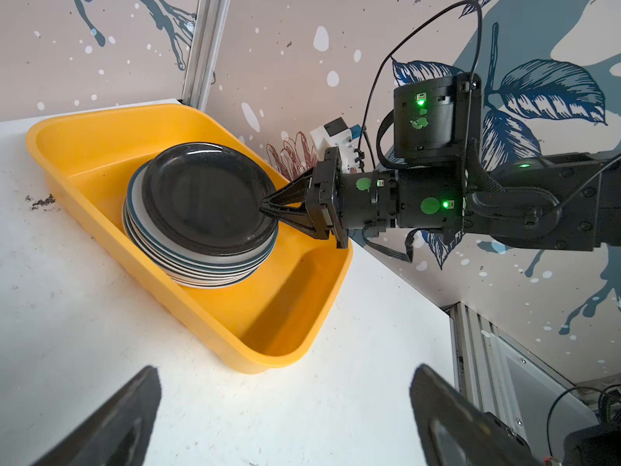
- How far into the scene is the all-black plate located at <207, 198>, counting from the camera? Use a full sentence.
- The z-distance from the camera to the all-black plate located at <207, 198> is 31.1 cm.
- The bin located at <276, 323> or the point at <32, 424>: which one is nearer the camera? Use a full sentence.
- The bin located at <276, 323> and the point at <32, 424> differ in depth, and the closer of them is the point at <32, 424>.
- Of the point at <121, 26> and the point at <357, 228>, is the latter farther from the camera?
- No.
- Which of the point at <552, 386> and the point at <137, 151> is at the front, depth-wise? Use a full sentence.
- Comparing how far the point at <552, 386> and the point at <137, 151> are from the camera, the nearer is the point at <137, 151>.
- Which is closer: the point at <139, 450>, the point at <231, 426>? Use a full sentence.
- Of the two, the point at <139, 450> and the point at <231, 426>, the one nearest the camera is the point at <139, 450>.
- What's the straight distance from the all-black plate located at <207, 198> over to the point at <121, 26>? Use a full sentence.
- The direct distance between the all-black plate located at <207, 198> and the point at <121, 26> works out to 32.3 cm.
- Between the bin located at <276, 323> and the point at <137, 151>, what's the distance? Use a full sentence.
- Measured in 3D, the distance from the bin located at <276, 323> to the point at <137, 151> is 30.6 cm.
